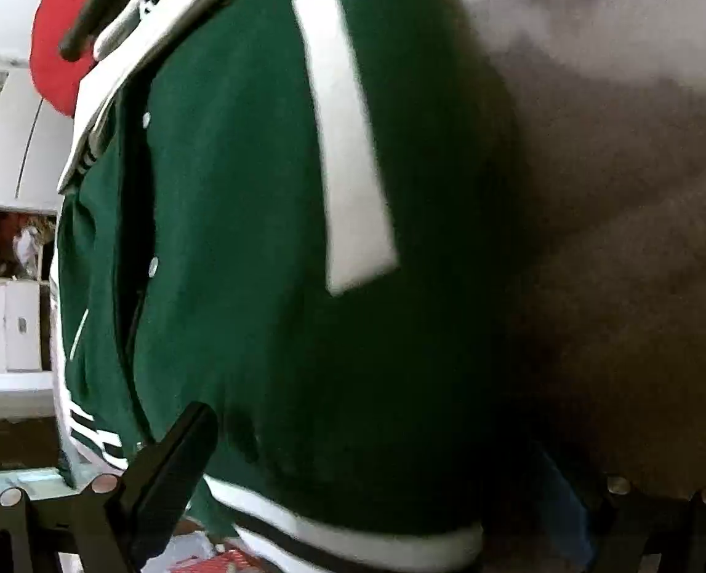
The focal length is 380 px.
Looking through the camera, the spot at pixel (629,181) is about 63 millimetres away.
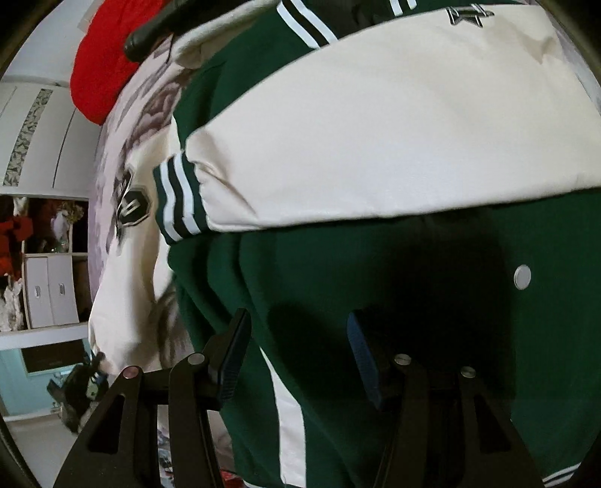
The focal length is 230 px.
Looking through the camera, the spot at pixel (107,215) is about 385 millimetres away.
